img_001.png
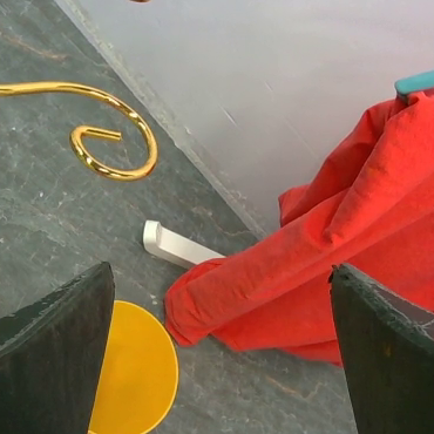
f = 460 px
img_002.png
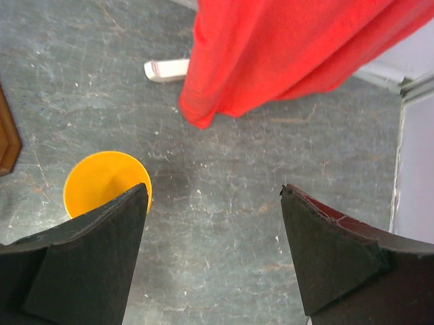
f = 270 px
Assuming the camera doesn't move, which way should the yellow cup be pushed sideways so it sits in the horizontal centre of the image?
Right.
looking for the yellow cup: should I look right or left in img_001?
Left.
